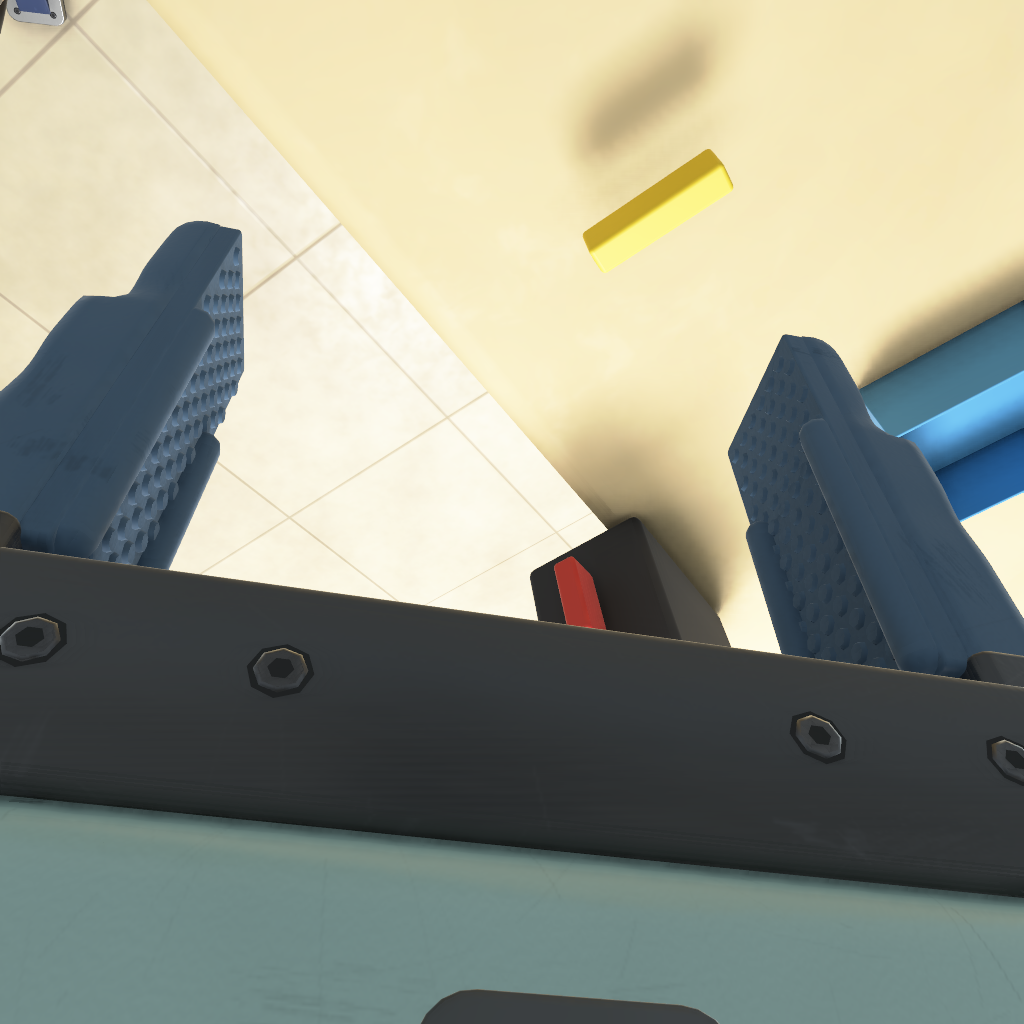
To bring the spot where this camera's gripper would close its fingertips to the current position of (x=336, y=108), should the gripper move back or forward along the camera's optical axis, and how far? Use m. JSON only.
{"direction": "forward", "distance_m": 0.332}

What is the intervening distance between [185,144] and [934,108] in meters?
1.154

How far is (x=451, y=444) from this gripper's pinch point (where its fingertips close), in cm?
164.4

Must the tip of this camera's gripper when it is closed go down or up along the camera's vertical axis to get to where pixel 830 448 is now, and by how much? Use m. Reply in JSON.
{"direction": "down", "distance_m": 0.020}

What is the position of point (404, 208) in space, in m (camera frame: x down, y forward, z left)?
(-0.196, 0.529, 0.069)

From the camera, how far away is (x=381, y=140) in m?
0.498

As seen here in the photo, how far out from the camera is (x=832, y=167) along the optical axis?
54.7 cm

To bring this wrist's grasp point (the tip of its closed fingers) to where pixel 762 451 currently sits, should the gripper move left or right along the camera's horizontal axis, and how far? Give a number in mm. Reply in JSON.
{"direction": "right", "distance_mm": 46}

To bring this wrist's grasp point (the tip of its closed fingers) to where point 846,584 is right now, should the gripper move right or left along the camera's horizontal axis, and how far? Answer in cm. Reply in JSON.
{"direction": "right", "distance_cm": 4.7}

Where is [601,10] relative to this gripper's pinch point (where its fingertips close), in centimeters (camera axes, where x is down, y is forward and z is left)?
(-25.6, 31.5, -5.2)

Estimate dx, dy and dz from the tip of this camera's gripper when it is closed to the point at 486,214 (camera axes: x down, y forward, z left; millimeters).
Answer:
(-166, 388, 16)

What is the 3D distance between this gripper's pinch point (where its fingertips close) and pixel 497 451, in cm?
166.8

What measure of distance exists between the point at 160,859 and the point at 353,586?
2047mm

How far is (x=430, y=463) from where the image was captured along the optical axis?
181.4cm

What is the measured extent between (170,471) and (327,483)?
68.53 inches

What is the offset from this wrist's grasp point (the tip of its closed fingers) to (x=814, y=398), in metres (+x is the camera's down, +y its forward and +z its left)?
(0.011, -0.019, -0.049)

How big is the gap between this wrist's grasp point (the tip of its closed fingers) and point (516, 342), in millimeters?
467

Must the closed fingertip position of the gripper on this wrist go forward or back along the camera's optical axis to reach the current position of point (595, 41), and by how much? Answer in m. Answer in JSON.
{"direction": "forward", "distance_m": 0.325}

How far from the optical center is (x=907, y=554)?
0.345 ft

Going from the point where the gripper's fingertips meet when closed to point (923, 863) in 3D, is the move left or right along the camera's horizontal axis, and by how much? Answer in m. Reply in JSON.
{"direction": "right", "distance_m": 0.031}
